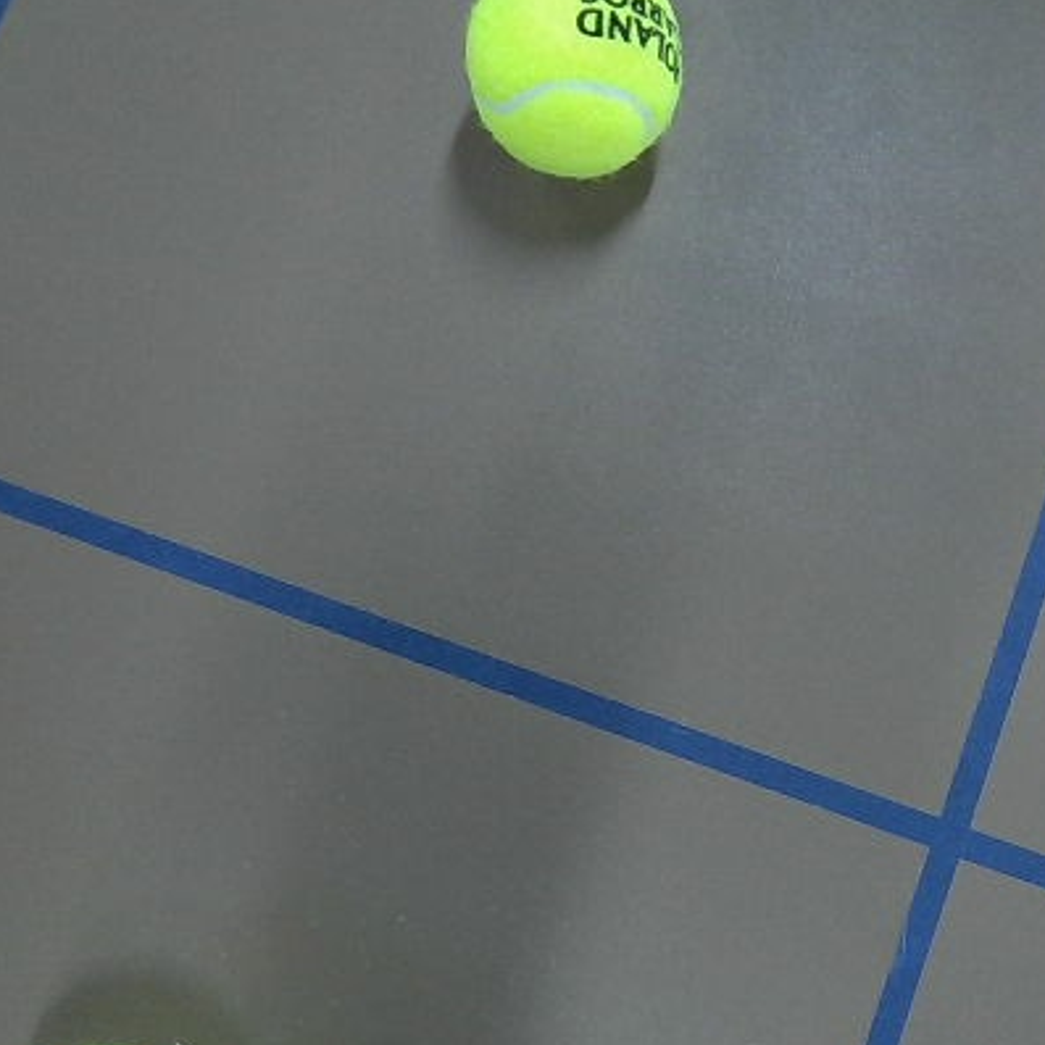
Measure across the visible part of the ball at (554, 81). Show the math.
Actual size ≈ 6.4 cm
Opposite edges: (469, 81), (680, 81)
Size in the image = 680 - 469 = 211 px
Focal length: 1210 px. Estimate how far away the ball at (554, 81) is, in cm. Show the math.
Distance = focal length × actual size / size in the image = 1210 × 6.4 / 211 = 36.7 cm
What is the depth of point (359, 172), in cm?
41.3
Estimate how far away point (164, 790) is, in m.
0.39
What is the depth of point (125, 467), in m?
0.40
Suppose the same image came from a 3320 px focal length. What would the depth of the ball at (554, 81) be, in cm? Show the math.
Distance = focal length × actual size / size in the image = 3320 × 6.4 / 211 = 100.7 cm
